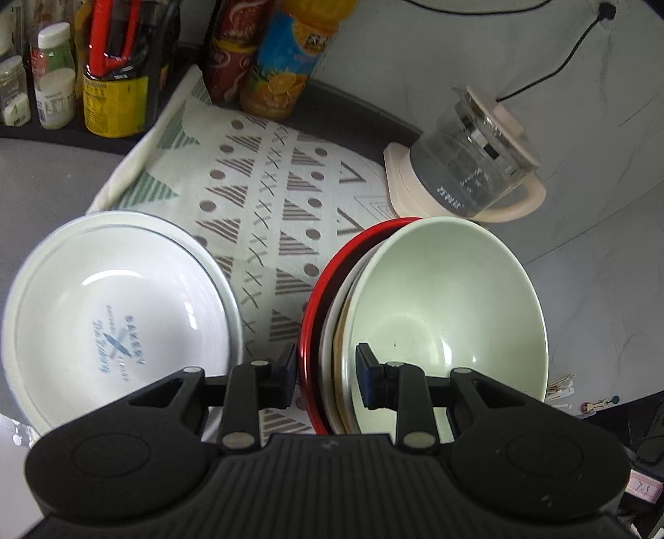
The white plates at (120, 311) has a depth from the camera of 20.7 cm.
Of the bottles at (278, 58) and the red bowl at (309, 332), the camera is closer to the red bowl.
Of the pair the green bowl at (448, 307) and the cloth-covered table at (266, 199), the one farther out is the cloth-covered table.
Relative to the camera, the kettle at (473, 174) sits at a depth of 34.6 cm.
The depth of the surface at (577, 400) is 67.7 cm.
